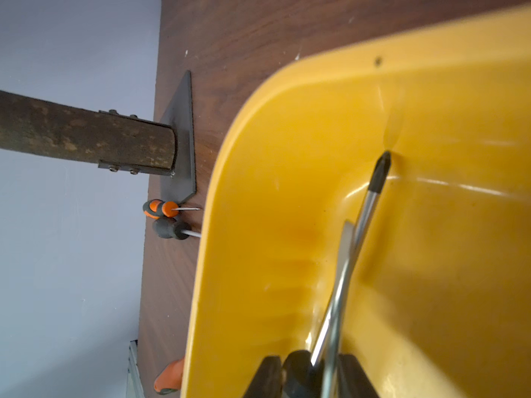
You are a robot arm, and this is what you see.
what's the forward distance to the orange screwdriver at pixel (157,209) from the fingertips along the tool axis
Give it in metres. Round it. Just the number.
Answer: 0.24
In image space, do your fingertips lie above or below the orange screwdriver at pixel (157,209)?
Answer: below
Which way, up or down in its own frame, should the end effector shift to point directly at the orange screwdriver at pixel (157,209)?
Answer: down
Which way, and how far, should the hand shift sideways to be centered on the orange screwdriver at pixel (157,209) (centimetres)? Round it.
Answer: 19 to the left
